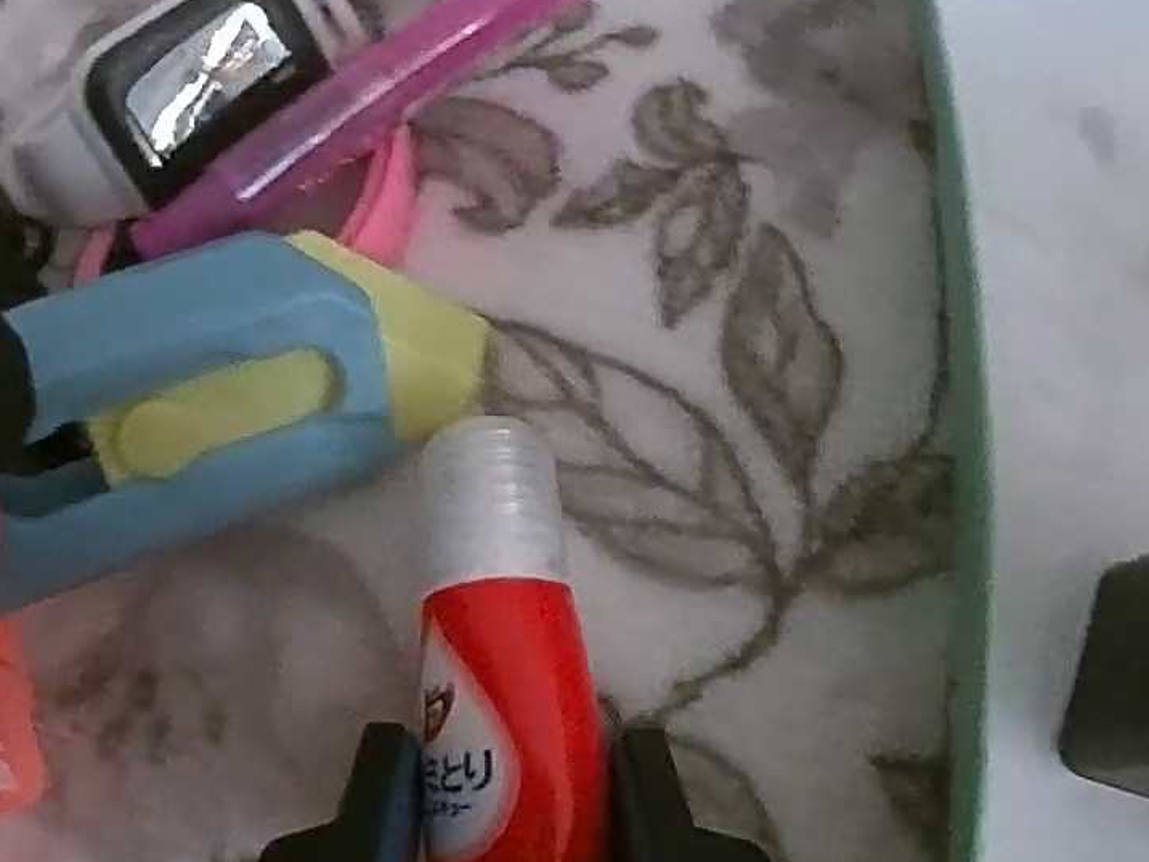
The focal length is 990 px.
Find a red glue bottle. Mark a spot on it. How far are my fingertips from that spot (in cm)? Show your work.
Where the fingertips would meet: at (509, 766), depth ≈ 12.9 cm
Red glue bottle: at (515, 771), depth ≈ 10.8 cm
Ahead = object depth − fingertip depth = 10.8 − 12.9 = -2.1 cm
Right of the fingertips ≈ 0.1 cm
Down from the fingertips ≈ -0.6 cm
Total distance = √(ahead² + right² + down²) = √((-2.1)² + 0.1² + (-0.6)²) = 2.2 cm
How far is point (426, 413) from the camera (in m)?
0.138
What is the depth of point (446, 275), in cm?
15.3
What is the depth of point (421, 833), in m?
0.112
